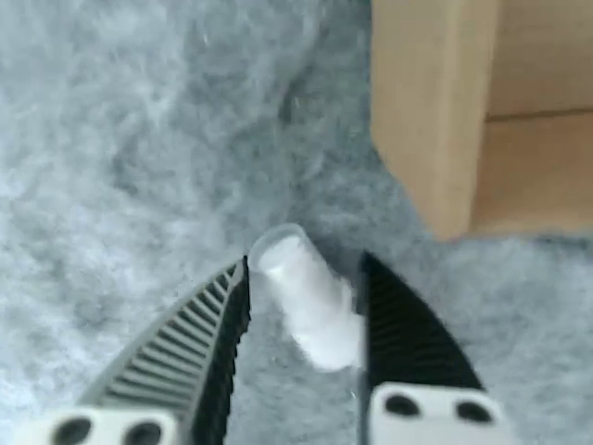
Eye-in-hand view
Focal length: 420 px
Which of point <90, 371> and point <185, 172> is the camera farther from? Tell me briefly. Point <90, 371>, I'd say.
I want the one farther from the camera, point <548, 133> or point <384, 273>. Tell me briefly. Point <384, 273> sits farther back.
Which is the far one, point <303, 222> or point <394, 317>? Tell me briefly. It's point <303, 222>.
